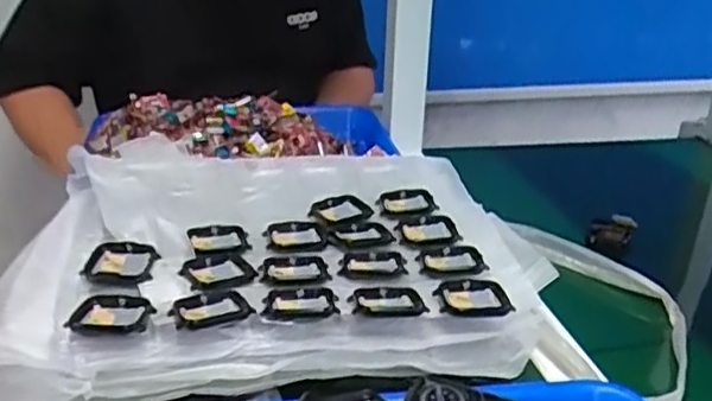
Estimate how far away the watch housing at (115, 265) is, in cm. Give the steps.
Edge pixels: (90, 256), (160, 258)
Actual size ~ 5.0 cm
Size in the image = sqrt((160 - 90)**2 + (258 - 256)**2) = 70 px
Focal length ~ 730 px
Depth = focal length * actual size / size in the image = 730 * 5.0 / 70 = 52.1 cm
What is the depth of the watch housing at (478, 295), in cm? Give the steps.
Edge pixels: (435, 295), (507, 296)
Actual size ~ 4.8 cm
Size in the image = sqrt((507 - 435)**2 + (296 - 295)**2) = 72 px
Depth = focal length * actual size / size in the image = 730 * 4.8 / 72 = 48.7 cm
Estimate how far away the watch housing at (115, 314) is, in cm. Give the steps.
Edge pixels: (72, 313), (154, 313)
Actual size ~ 5.2 cm
Size in the image = 154 - 72 = 82 px
Depth = focal length * actual size / size in the image = 730 * 5.2 / 82 = 46.3 cm
